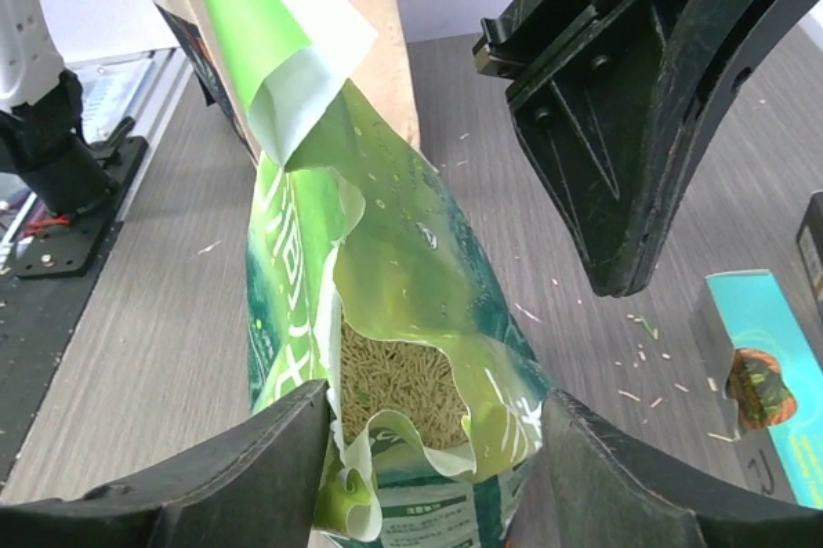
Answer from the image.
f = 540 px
### Toward the box at (798,452): must the green printed foil bag at (381,261) shift left or right in the frame?
right

### To reach the green printed foil bag at (381,261) in this image, which way should the box at (798,452) go vertically?
up

### The green printed foil bag at (381,261) is where the box at (798,452) needs to go. Does it have to move closer to the camera or farther from the camera?
closer

